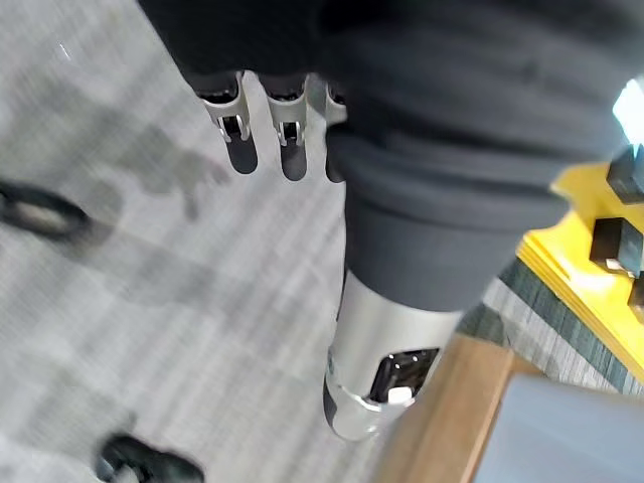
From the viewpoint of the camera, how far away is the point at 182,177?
1.643 ft

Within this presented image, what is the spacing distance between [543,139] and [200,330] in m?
0.53

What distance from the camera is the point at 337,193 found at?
61.3 cm

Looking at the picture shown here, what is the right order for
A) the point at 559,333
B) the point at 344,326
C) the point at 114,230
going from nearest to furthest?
1. the point at 344,326
2. the point at 114,230
3. the point at 559,333

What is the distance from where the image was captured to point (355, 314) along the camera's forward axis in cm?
11.5

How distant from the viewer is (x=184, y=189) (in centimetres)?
50.1

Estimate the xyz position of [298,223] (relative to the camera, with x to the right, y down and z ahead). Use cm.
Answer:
(-6.1, -4.9, 57.6)

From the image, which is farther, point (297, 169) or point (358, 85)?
point (297, 169)

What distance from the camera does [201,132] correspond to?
515 mm

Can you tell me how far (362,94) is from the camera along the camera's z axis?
0.255 ft

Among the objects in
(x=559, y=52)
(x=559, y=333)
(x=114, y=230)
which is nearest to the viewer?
(x=559, y=52)

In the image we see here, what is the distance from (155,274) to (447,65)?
1.703 feet

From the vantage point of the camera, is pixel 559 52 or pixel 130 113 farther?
pixel 130 113

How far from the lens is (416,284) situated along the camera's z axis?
0.10 m

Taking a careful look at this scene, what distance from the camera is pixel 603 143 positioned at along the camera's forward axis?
0.07 m

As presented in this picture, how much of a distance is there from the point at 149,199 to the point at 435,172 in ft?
1.69

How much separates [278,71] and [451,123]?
0.161ft

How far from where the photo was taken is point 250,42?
0.08 meters

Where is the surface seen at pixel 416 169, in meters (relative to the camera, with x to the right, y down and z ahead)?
(0.022, -0.021, 0.078)

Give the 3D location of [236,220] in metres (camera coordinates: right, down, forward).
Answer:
(-0.163, -0.051, 0.530)

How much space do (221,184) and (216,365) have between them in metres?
0.31

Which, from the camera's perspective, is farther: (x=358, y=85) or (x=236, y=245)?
(x=236, y=245)

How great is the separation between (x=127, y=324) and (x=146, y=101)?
0.35 meters
